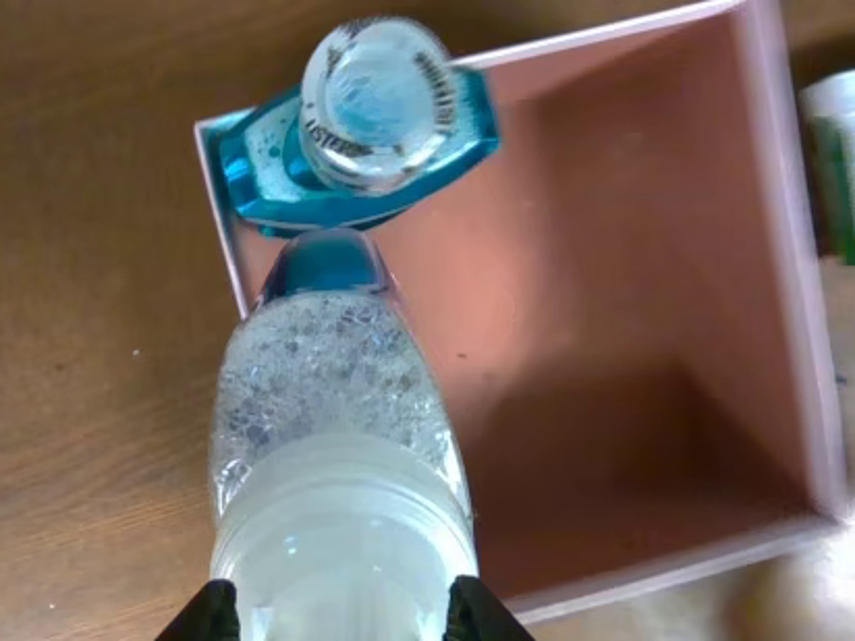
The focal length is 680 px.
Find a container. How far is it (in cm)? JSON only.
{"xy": [604, 268], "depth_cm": 31.8}
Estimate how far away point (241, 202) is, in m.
0.187
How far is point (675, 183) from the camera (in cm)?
29.3
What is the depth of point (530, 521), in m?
0.324
